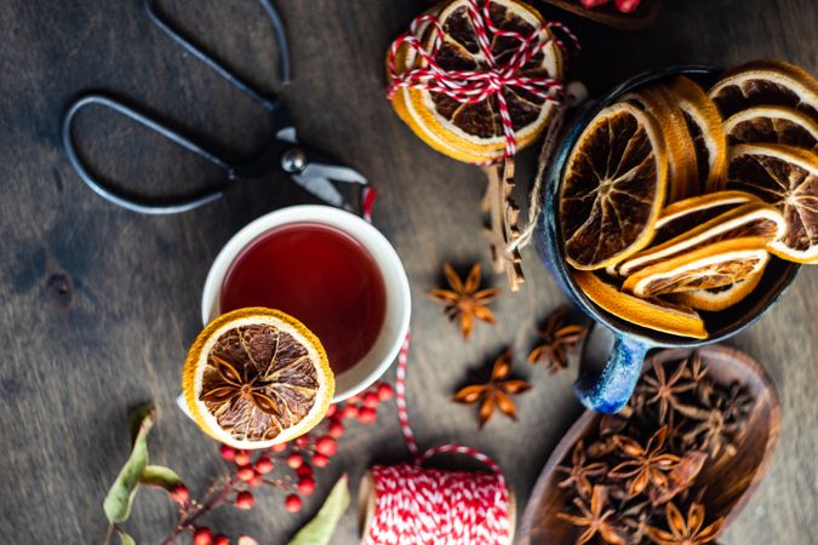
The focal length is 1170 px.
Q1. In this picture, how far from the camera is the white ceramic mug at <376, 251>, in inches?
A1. 18.2 inches

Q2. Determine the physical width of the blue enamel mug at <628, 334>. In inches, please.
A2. 3.4 inches

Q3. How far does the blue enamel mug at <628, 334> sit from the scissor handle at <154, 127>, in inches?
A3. 8.4 inches

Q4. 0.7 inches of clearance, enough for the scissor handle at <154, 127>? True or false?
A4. false

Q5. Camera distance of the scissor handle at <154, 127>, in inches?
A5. 19.1 inches

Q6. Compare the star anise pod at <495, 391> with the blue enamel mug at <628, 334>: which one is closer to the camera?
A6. the blue enamel mug

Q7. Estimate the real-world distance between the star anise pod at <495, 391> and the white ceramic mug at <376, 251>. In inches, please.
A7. 3.2 inches

